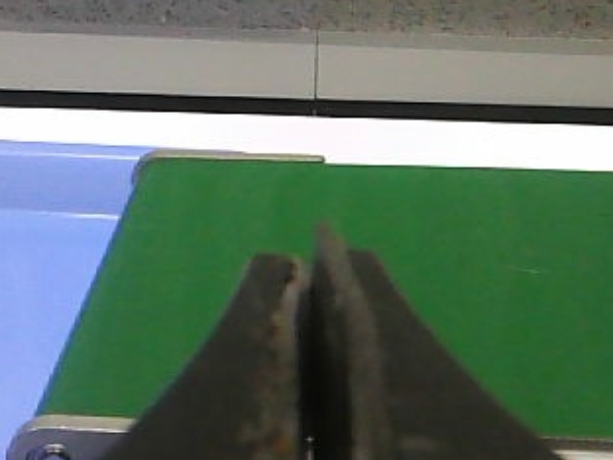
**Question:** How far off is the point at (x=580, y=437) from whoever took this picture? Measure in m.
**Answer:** Looks like 0.278 m.

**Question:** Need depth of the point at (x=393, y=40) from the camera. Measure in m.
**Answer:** Around 0.568 m.

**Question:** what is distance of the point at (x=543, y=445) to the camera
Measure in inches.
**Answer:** That's 2.9 in.

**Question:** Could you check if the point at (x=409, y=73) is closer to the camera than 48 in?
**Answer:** Yes

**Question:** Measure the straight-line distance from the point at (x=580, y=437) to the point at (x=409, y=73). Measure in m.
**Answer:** Roughly 0.347 m in a straight line.

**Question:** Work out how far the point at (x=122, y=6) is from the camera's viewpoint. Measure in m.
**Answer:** 0.565 m from the camera.

